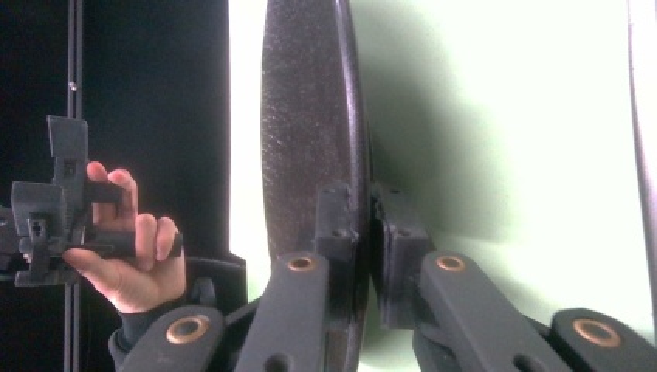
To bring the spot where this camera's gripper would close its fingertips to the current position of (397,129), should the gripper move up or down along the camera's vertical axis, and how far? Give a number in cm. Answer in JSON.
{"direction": "up", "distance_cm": 2.9}

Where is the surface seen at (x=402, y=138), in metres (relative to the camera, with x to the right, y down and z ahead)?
(0.029, -0.018, 0.131)

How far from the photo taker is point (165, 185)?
1.080 meters

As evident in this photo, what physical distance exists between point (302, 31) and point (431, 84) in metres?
0.088

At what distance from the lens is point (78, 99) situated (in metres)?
1.064

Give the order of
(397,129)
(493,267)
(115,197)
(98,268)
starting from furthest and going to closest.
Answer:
1. (115,197)
2. (98,268)
3. (397,129)
4. (493,267)

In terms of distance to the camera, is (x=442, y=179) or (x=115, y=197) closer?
(x=442, y=179)

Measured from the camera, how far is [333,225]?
8.2 centimetres

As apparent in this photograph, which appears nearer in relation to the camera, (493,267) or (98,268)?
(493,267)

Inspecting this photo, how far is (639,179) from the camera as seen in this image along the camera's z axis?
0.212ft

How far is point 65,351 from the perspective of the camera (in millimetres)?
1010

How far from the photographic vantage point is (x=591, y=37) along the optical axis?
0.071 metres

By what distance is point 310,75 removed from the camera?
0.172m

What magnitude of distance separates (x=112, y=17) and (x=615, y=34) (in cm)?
138.8

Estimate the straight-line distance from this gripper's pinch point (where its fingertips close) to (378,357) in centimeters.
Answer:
7.2

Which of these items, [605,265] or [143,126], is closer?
[605,265]

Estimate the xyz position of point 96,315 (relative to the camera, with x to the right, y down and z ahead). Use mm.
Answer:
(-725, 407, 1048)

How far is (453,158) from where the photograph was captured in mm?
107

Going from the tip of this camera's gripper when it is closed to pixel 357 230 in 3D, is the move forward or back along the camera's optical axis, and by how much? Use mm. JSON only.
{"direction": "back", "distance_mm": 27}

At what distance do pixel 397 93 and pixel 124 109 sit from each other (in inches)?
46.96

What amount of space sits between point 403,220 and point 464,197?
33mm

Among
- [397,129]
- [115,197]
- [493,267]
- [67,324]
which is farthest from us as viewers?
[67,324]

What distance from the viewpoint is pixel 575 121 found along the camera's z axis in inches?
2.93

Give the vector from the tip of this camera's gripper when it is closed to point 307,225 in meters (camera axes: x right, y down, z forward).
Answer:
(-0.020, 0.014, 0.065)

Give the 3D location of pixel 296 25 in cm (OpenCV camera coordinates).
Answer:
(-1.7, -8.6, 17.9)

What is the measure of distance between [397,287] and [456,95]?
0.208 ft

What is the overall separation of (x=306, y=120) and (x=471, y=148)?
0.101m
